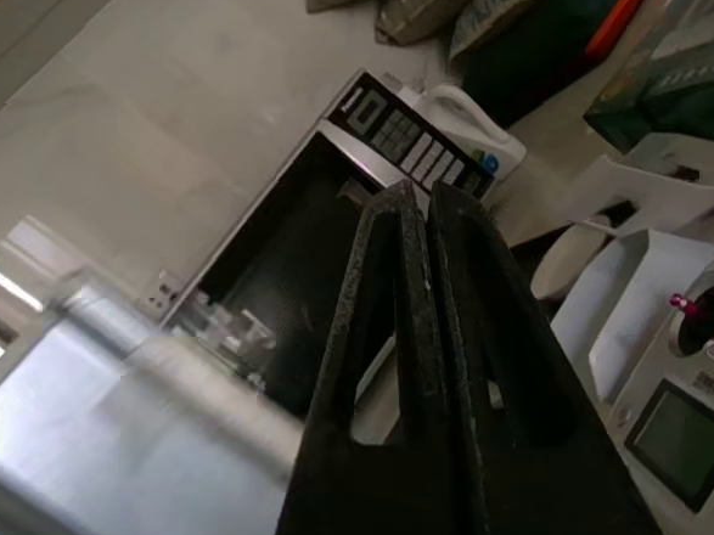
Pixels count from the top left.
[request] Work out how far the surface at 307,296 is from the camera's viewpoint. Measure in inches.
[reply] 42.0
[request] Say which is nearer to the lens: the surface at 651,396 or the surface at 315,298.
[reply] surface at 651,396
[request] how far away is the surface at 476,148 from the camera in this shot
Measure in inches.
[reply] 49.4
